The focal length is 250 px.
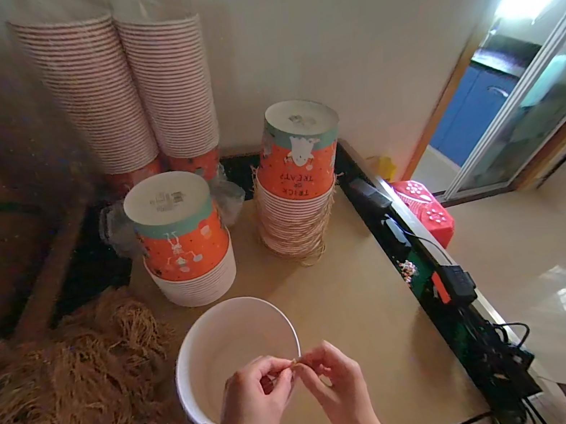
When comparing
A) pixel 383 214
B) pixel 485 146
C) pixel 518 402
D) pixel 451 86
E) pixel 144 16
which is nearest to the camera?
pixel 518 402

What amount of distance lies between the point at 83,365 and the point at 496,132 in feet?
7.404

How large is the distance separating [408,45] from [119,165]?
1159mm

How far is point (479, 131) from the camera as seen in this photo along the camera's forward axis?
6.961ft

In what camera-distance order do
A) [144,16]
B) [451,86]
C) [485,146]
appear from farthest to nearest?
[485,146], [451,86], [144,16]

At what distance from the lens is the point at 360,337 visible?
1.772 ft

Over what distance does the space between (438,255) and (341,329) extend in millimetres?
297

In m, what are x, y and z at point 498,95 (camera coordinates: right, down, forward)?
(1.560, -0.841, 1.808)

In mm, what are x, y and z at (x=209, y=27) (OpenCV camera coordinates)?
(-342, -859, 1160)

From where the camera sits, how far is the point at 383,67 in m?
1.151

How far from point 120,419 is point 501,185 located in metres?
2.846

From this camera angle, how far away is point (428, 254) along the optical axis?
61.0cm

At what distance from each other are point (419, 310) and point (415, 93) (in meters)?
0.999

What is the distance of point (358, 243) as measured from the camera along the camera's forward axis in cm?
64.5

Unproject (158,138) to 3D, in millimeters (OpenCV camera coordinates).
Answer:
(-317, -188, 634)

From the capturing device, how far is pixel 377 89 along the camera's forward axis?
48.31 inches

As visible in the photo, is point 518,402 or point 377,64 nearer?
point 518,402

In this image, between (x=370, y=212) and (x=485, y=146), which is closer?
(x=370, y=212)

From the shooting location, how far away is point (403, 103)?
117.3 centimetres

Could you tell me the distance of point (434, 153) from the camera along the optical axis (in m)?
2.184

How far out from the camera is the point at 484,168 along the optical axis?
2115 mm

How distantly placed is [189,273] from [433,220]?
2.930ft

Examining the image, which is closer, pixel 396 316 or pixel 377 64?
pixel 396 316
